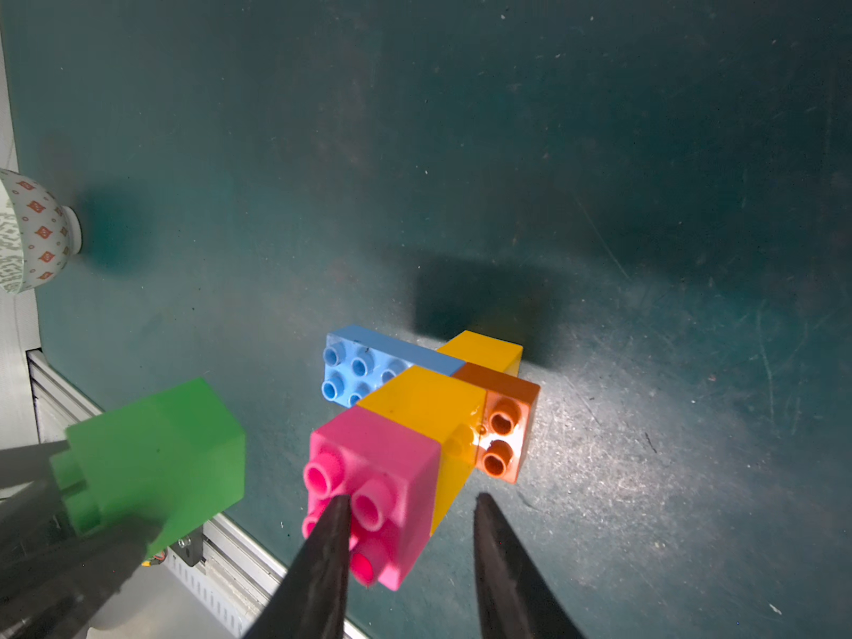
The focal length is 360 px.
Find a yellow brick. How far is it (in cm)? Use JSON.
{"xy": [485, 351], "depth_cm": 17.2}
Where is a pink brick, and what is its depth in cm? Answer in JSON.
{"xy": [375, 460], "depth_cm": 9.0}
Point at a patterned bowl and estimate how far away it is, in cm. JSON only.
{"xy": [27, 229], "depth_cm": 33.4}
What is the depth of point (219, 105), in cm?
26.3
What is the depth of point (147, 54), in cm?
29.3
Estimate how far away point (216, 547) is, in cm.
36.9
